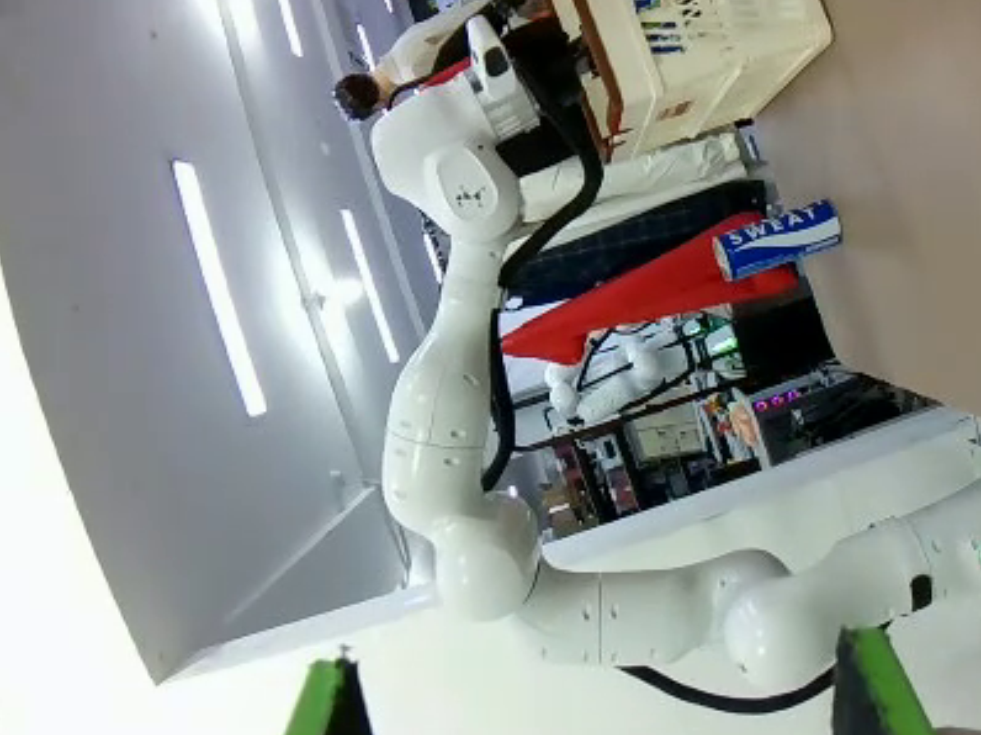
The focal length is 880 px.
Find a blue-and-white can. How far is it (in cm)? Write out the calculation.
Location: (804, 230)
Edges: (719, 259), (838, 220)
Size in pixels = sqrt((838 - 719)^2 + (259 - 220)^2) = 125 px
Real size: about 13.7 cm
Distance = focal length * real size / size in pixels = 880 * 13.7 / 125 = 96.4 cm
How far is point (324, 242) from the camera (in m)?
5.114
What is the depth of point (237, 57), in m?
4.331
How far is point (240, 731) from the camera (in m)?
2.050
